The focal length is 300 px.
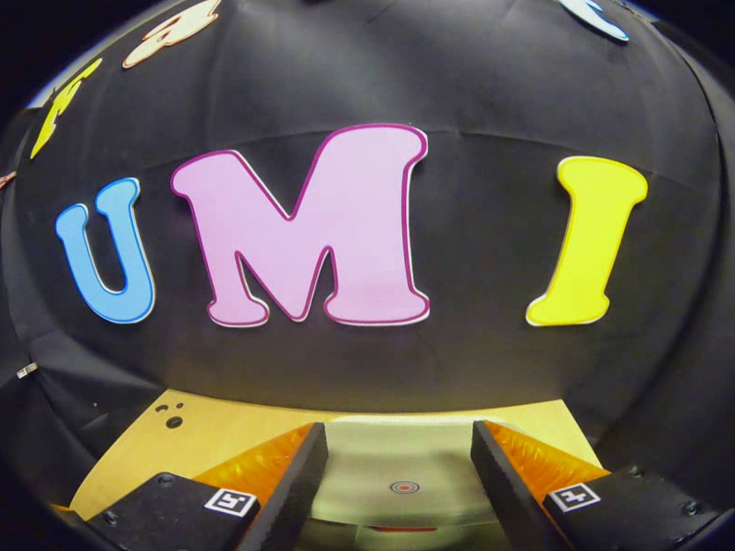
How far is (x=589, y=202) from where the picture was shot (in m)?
0.301

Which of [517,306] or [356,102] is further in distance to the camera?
[517,306]

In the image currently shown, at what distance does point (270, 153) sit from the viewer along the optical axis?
32.6 centimetres

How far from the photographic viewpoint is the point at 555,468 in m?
0.074

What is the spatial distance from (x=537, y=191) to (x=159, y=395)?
1.073m

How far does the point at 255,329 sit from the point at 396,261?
0.262 m

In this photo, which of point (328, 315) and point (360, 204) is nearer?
point (360, 204)

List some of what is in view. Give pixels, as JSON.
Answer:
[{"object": "pop can", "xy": [389, 529]}, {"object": "lid", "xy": [398, 483]}]

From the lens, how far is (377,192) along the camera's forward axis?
0.338 m

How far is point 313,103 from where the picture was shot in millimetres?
297

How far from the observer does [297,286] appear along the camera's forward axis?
0.405 meters

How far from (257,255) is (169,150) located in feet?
0.780

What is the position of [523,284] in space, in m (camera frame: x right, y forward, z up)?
(0.215, 0.374, -0.010)

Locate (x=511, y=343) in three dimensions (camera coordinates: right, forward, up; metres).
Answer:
(0.231, 0.429, -0.120)

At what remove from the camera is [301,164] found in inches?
13.02

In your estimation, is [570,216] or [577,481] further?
[570,216]

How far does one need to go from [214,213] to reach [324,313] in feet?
0.747

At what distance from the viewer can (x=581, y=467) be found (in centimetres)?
6.8
